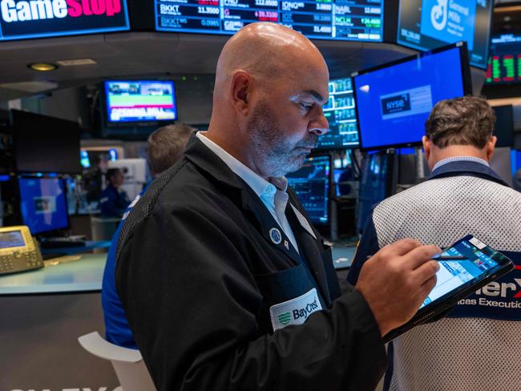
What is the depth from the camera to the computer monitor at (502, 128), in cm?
413.7
